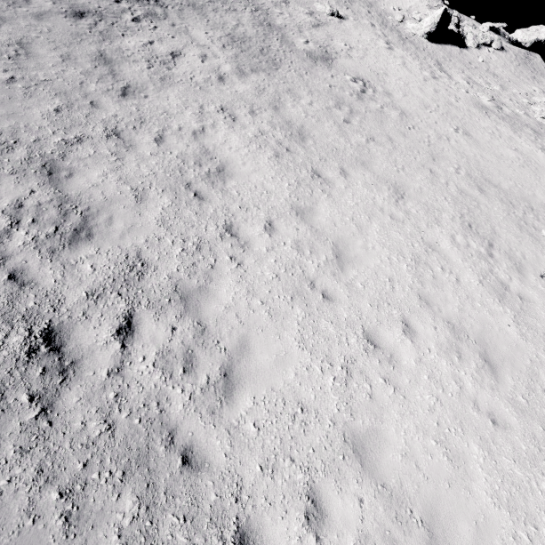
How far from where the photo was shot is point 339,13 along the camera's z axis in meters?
23.4

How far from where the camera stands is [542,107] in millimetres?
21757

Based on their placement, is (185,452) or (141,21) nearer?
(185,452)

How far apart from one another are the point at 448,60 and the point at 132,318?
32.3 meters

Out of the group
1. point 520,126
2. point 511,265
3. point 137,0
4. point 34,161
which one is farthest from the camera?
point 520,126

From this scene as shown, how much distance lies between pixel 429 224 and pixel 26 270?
10.4 metres

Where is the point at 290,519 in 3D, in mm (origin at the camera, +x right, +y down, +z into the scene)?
(259, 3603, 4102)

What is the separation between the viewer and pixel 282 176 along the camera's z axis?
8.93m

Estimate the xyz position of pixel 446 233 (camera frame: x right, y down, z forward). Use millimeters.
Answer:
(5603, -1251, 9155)

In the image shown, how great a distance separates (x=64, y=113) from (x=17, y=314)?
576 cm

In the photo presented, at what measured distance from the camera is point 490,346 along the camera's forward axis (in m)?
6.88

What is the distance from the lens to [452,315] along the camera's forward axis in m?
7.21

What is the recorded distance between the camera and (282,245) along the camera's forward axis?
23.7 feet

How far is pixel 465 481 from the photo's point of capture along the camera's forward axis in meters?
4.95

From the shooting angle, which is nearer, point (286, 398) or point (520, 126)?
point (286, 398)

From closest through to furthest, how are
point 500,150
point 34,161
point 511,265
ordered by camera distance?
point 34,161 < point 511,265 < point 500,150

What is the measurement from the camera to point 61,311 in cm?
476

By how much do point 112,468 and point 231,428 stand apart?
170 centimetres

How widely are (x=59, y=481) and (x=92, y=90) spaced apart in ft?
31.5

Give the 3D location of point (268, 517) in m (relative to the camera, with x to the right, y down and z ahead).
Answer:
(-0.05, 3.54, 4.06)

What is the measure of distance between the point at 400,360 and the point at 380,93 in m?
15.0

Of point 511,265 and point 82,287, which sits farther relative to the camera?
point 511,265

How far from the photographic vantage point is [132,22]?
1169 centimetres
